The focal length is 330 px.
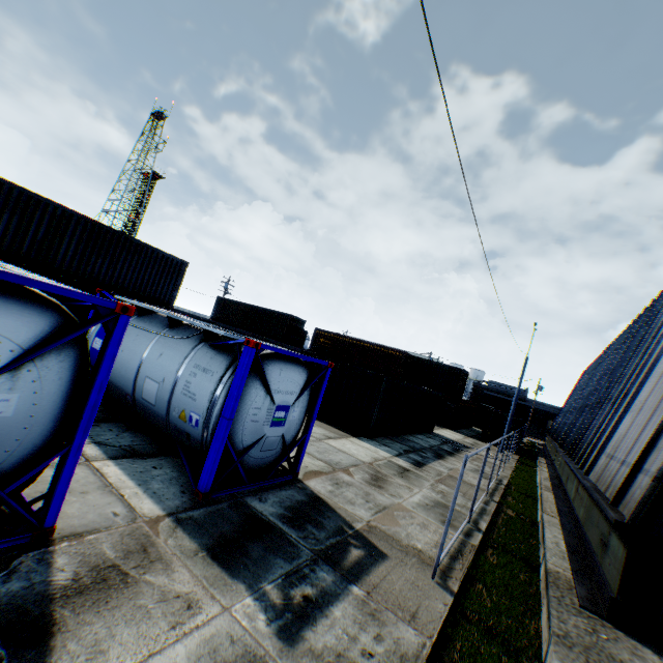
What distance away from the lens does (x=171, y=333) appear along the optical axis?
26.6 feet

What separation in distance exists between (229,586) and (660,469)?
6739 millimetres

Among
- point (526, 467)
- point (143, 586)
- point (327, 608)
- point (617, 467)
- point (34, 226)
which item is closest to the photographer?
point (143, 586)

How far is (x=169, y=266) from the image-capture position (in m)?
19.2

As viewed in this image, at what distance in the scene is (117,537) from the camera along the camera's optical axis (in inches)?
176

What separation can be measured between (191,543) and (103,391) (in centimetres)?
252

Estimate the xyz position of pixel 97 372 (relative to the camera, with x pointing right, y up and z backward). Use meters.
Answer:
(-2.96, -0.52, -4.20)

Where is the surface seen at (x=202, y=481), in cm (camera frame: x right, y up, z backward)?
(-235, -273, -605)

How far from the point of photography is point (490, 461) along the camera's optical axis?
20156 mm

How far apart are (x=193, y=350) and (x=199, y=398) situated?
1.24 m

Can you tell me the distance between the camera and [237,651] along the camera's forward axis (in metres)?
3.42

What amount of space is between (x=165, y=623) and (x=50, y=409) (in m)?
2.70

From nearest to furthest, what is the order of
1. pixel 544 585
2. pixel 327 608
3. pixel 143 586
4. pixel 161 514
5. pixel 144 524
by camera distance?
pixel 143 586, pixel 327 608, pixel 144 524, pixel 161 514, pixel 544 585

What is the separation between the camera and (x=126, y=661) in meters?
3.00

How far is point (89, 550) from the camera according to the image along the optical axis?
4.09 meters

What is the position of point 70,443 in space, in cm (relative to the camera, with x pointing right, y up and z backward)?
(-324, -140, -412)

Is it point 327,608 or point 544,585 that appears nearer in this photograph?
point 327,608

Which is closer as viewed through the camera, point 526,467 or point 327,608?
point 327,608

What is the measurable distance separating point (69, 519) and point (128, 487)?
1185 mm

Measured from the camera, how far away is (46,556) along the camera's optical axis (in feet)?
12.5

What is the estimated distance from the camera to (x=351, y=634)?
4074 mm

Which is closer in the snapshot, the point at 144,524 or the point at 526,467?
the point at 144,524

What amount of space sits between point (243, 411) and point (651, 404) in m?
9.63
